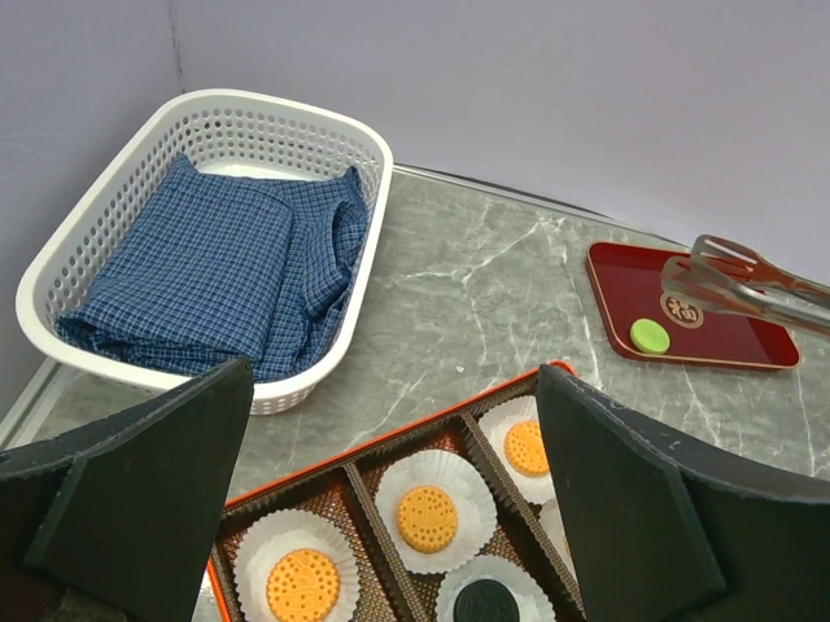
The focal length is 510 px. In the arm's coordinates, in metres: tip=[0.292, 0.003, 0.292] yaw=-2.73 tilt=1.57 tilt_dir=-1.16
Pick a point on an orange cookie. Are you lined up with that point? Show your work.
Orange cookie: at (304, 582)
Where the gripper would land if lowered straight down: (323, 576)
Offset right in the image ~ -0.012 m
Offset up in the image ~ -0.005 m
Image right, in the arm's axes = (cos(yaw), sin(yaw)) = (cos(-2.73), sin(-2.73)) = (-0.916, -0.400)
Image up, in the arm's axes = (-sin(yaw), cos(yaw)) = (0.400, -0.916)
Move = offset right * image right + offset up * image up = -0.012 * (-0.916, -0.400) + (-0.005) * (0.400, -0.916) = (0.009, 0.009) m
Goal = tip + move = (0.292, 0.003) + (0.009, 0.009) = (0.301, 0.012) m
Length of the move = sqrt(0.009**2 + 0.009**2) = 0.013 m
Lined up (within 0.02 m)? 0.013 < 0.02, so yes
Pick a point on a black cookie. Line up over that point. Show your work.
Black cookie: at (485, 599)
Where the gripper would land if lowered straight down: (323, 576)
Offset right in the image ~ 0.117 m
Offset up in the image ~ -0.010 m
Image right, in the arm's axes = (cos(yaw), sin(yaw)) = (cos(-2.73), sin(-2.73)) = (-0.916, -0.400)
Image up, in the arm's axes = (-sin(yaw), cos(yaw)) = (0.400, -0.916)
Move = offset right * image right + offset up * image up = 0.117 * (-0.916, -0.400) + (-0.010) * (0.400, -0.916) = (-0.111, -0.038) m
Goal = tip + move = (0.292, 0.003) + (-0.111, -0.038) = (0.181, -0.035) m
Length of the move = sqrt((-0.111)**2 + (-0.038)**2) = 0.117 m
Already lined up (within 0.02 m)? 0.117 >= 0.02, so no
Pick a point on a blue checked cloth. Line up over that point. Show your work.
Blue checked cloth: at (231, 266)
Where the gripper would land if lowered straight down: (323, 576)
Offset right in the image ~ -0.112 m
Offset up in the image ~ 0.238 m
Image right, in the arm's axes = (cos(yaw), sin(yaw)) = (cos(-2.73), sin(-2.73)) = (-0.916, -0.400)
Image up, in the arm's axes = (-sin(yaw), cos(yaw)) = (0.400, -0.916)
Move = offset right * image right + offset up * image up = -0.112 * (-0.916, -0.400) + 0.238 * (0.400, -0.916) = (0.198, -0.173) m
Goal = tip + move = (0.292, 0.003) + (0.198, -0.173) = (0.490, -0.170) m
Length of the move = sqrt(0.198**2 + (-0.173)**2) = 0.263 m
Already lined up (within 0.02 m)? 0.263 >= 0.02, so no
